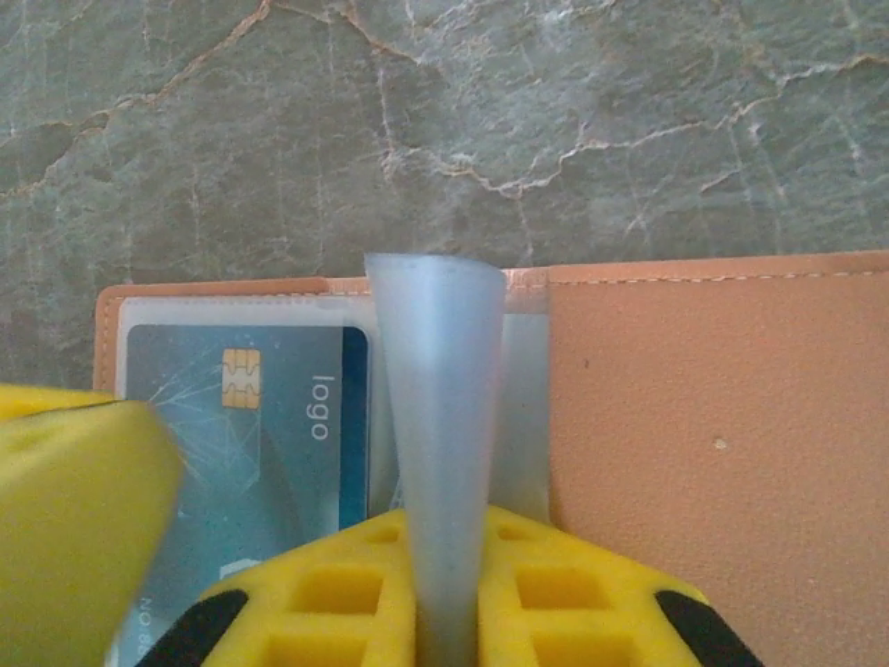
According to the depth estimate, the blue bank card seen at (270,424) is 98mm from the camera.
